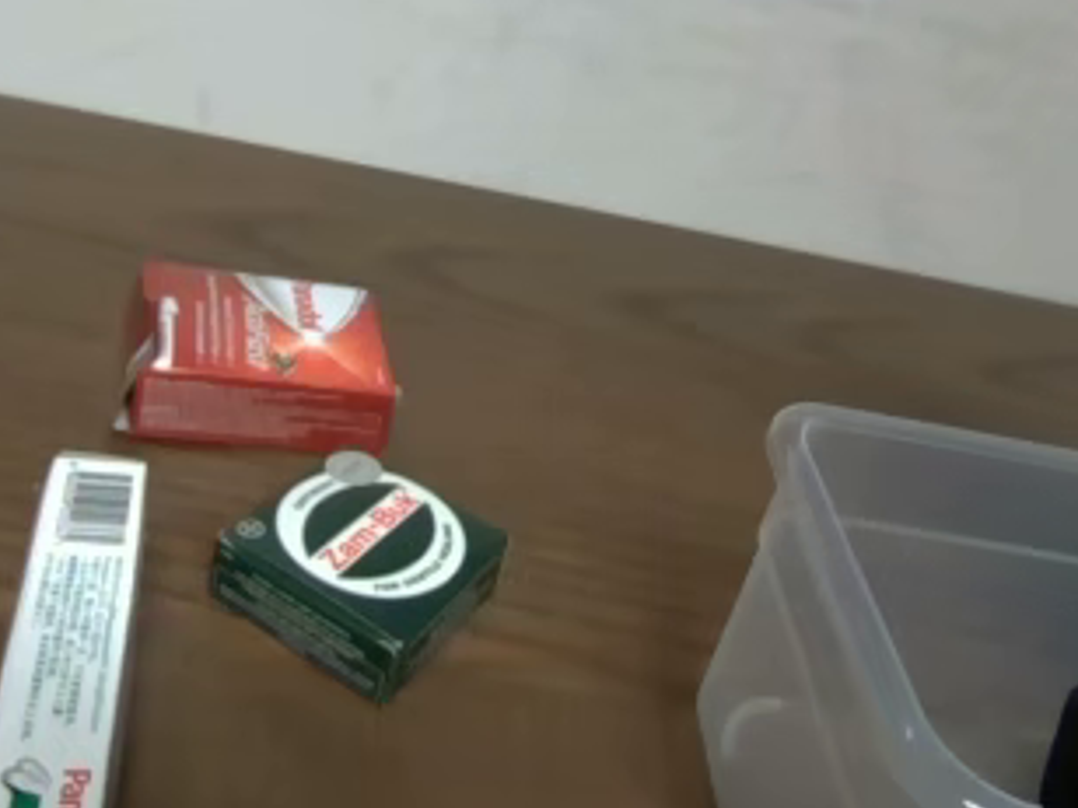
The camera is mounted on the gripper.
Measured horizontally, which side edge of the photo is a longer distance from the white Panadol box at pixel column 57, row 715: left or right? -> right
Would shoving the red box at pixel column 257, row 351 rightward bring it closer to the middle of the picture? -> yes
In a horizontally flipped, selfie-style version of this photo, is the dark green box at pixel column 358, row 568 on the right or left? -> right
